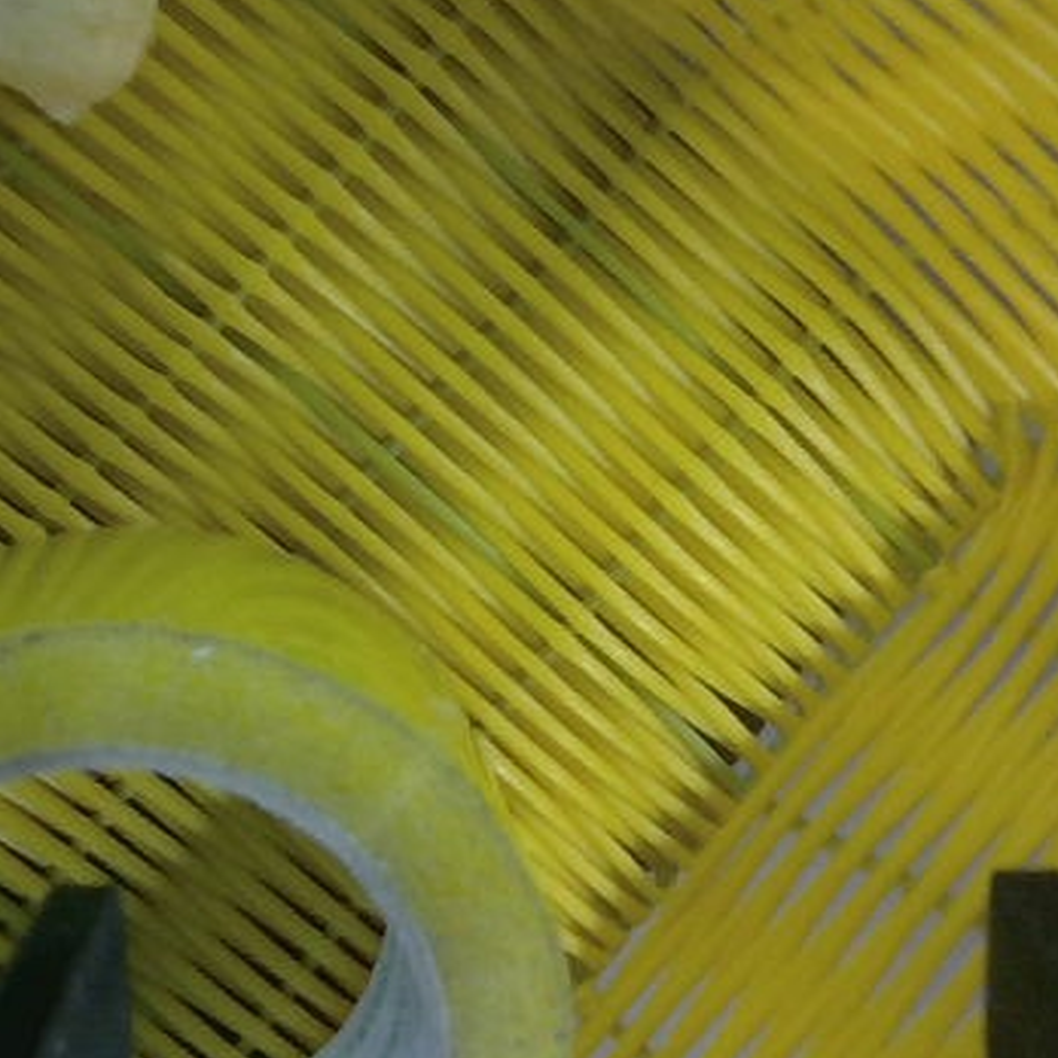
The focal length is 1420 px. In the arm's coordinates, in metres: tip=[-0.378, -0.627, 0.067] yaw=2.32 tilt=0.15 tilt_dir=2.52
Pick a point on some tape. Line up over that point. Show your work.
Tape: pixel (208, 660)
Spot straight below the gripper: (528, 873)
Offset right in the image ≈ -0.037 m
Offset up in the image ≈ 0.029 m
Image right, in the arm's axes = (cos(yaw), sin(yaw)) = (cos(2.32), sin(2.32)) = (-0.681, 0.732)
Image up, in the arm's axes = (-sin(yaw), cos(yaw)) = (-0.732, -0.681)
Move = offset right × image right + offset up × image up = -0.037 × (-0.681, 0.732) + 0.029 × (-0.732, -0.681) = (0.004, -0.047) m
Target = tip + move = (-0.378, -0.627) + (0.004, -0.047) = (-0.374, -0.674) m
Length of the move = √(0.004² + (-0.047)²) = 0.047 m
Lined up before the move (within 0.02 m)? 0.047 ≥ 0.02, so no
